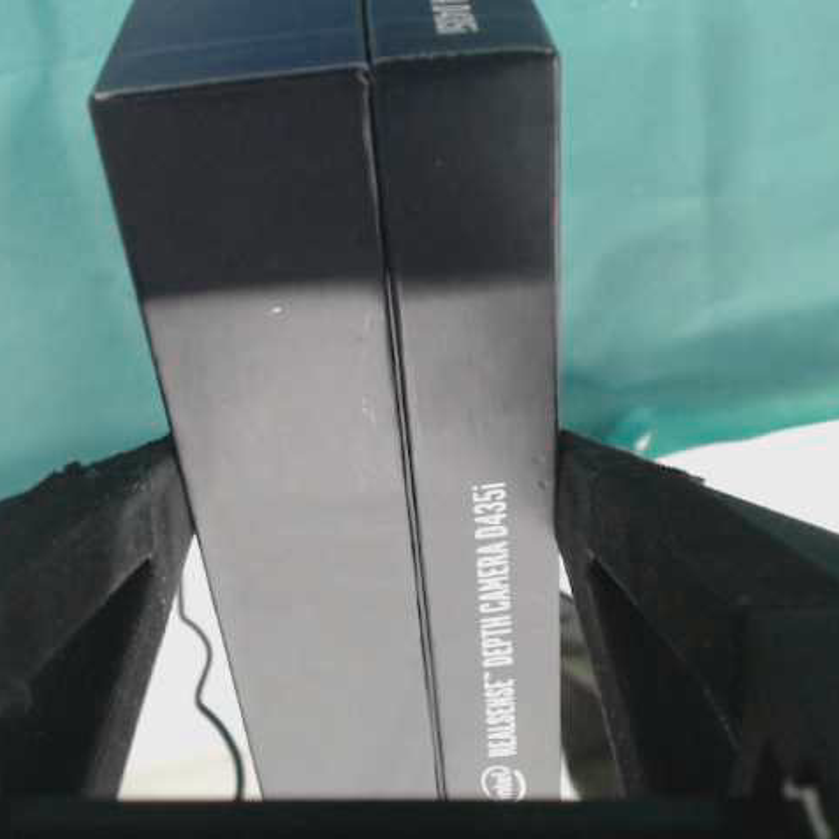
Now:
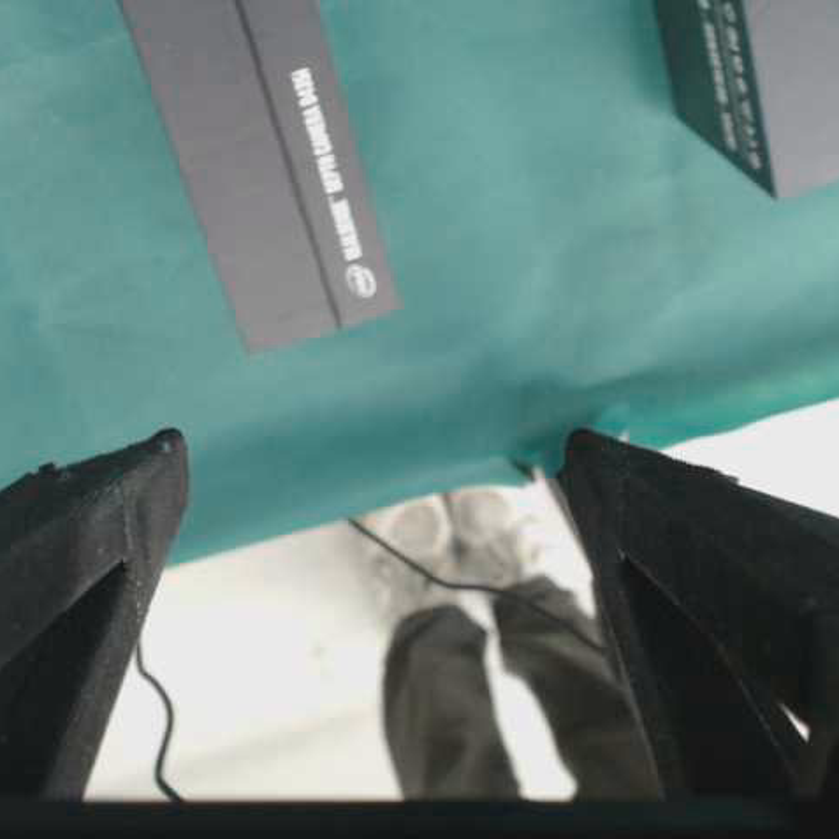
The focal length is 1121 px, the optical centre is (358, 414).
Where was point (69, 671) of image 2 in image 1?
on the gripper
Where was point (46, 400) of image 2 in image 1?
[114, 364]
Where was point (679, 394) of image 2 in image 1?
[703, 403]
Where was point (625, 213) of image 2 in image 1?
[663, 228]
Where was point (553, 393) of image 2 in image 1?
[584, 392]
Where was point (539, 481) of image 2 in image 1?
hidden
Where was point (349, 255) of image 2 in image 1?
hidden
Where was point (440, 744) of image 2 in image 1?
hidden
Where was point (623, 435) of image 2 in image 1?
[643, 436]
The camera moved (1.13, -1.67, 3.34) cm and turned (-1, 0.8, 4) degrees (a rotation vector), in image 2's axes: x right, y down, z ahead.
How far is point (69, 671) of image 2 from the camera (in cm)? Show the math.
Match in image 1: it moves with the camera, so can't triangulate
Depth by eye ≈ 13.4 cm
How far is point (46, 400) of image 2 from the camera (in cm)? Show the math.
Match in image 1: (114, 364)
Lens distortion: small
Corrected for the turn = (114, 364) rotated by (1, -0.8, -4) degrees = (94, 362)
Disparity in x = 94 - 46 = 48 px
Pixels from centre = 94 - 358 = -264 px
Depth = (focal length × move right - pixels from centre × move ahead) / disparity = (1121 × 1.13 - (-264) × 3.34) / 48 = (1266.73 - (-881.76)) / 48 = 2148.49 / 48 = 44.8 cm
